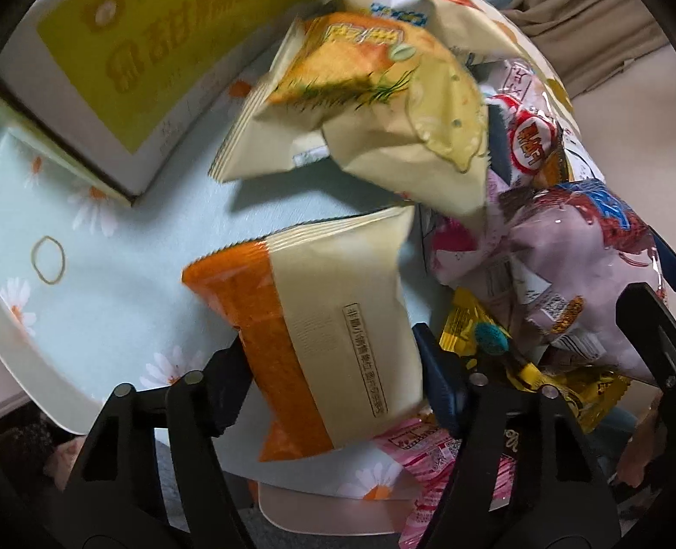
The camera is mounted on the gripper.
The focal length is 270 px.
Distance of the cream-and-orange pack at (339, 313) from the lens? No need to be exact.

4 inches.

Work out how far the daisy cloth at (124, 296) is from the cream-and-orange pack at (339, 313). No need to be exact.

10 inches.

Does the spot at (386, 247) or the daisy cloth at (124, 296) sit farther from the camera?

The daisy cloth at (124, 296).

